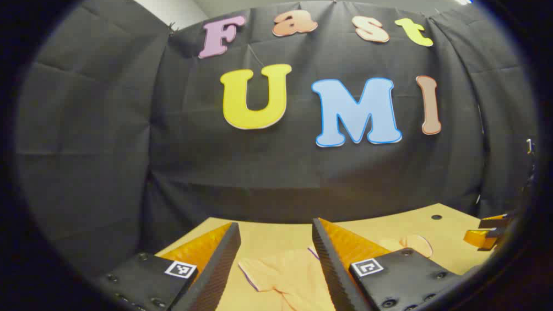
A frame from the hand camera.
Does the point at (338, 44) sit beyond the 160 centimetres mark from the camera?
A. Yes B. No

B

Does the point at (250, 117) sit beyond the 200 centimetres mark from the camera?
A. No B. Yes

A

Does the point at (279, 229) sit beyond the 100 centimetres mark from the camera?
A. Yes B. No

B

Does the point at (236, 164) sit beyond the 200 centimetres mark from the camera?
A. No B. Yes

A

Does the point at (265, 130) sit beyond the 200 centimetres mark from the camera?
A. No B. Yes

A

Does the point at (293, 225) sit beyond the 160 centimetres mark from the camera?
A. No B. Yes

A

